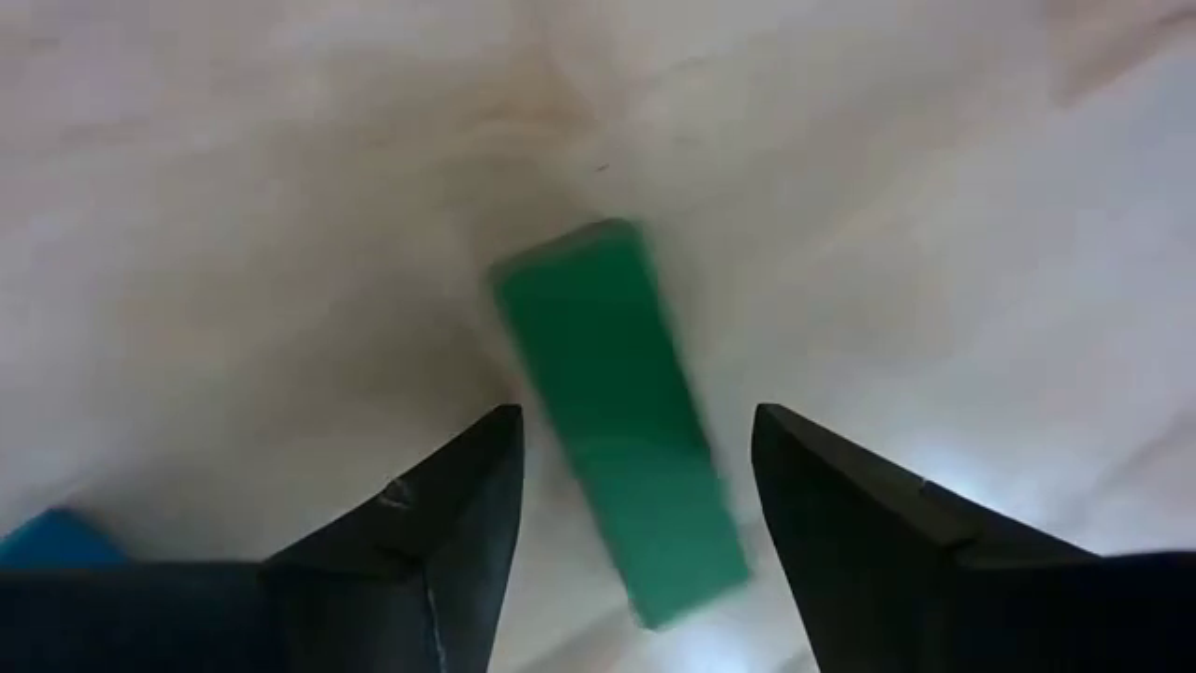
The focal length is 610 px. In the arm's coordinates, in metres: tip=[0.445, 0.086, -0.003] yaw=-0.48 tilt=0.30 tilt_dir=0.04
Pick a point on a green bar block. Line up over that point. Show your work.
Green bar block: at (617, 414)
Spot straight below the gripper: (653, 436)
Error right in the picture ≈ -0.006 m
Error up in the picture ≈ 0.006 m
Picture right, in the arm's axes = (cos(yaw), sin(yaw)) = (cos(-0.48), sin(-0.48)) = (0.887, -0.462)
Picture up, in the arm's axes = (-sin(yaw), cos(yaw)) = (0.462, 0.887)
Move = error right * picture right + error up * picture up = -0.006 * (0.887, -0.462) + 0.006 * (0.462, 0.887) = (-0.003, 0.008) m
Target = tip + move = (0.445, 0.086) + (-0.003, 0.008) = (0.442, 0.094) m
Distance to move = sqrt((-0.003)^2 + 0.008^2) = 0.009 m
Already lined up (within 0.02 m)? 0.009 < 0.02, so yes
